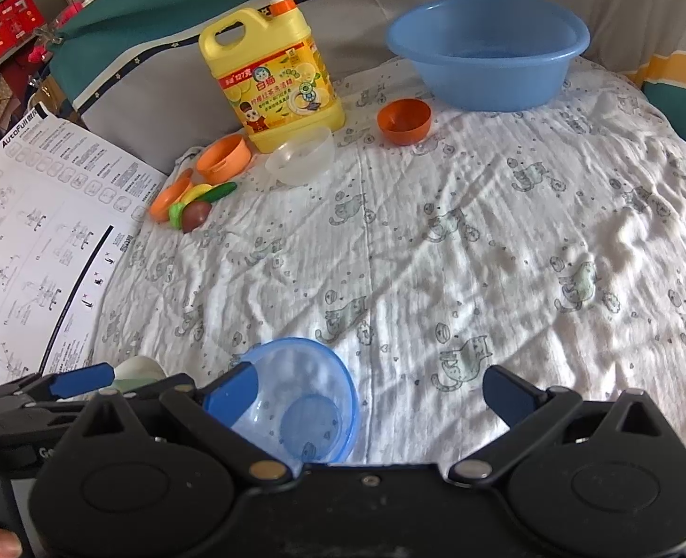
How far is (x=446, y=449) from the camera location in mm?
195

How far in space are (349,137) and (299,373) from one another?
1.054ft

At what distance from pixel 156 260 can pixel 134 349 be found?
0.496 ft

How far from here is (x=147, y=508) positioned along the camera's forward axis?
0.041 meters

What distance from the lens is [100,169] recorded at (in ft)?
2.052

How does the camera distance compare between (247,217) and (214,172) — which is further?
(214,172)

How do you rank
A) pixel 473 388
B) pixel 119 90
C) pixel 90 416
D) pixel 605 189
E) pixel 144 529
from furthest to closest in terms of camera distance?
pixel 119 90 → pixel 605 189 → pixel 473 388 → pixel 90 416 → pixel 144 529

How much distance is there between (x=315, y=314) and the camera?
0.297 meters

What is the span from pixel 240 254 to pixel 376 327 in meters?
0.193

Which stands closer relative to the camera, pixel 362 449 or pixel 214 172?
pixel 362 449

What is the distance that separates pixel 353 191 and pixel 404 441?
26.8cm

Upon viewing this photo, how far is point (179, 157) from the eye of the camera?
70.7cm

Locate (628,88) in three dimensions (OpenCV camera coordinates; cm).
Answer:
(39.6, -27.6, 31.3)

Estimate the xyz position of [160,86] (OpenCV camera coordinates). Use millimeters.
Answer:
(-386, -395, 571)

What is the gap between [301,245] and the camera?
0.362m

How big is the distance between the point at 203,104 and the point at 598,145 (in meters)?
0.676

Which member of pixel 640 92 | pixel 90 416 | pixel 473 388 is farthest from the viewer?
pixel 640 92

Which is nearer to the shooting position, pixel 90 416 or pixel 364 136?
pixel 90 416

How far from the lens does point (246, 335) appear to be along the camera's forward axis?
31.4 cm

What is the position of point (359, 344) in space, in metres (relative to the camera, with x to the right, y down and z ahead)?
(0.012, 0.050, 0.265)

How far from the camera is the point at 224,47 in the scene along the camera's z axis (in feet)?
1.297

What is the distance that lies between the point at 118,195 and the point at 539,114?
78.0 cm

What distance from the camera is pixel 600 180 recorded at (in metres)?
0.260
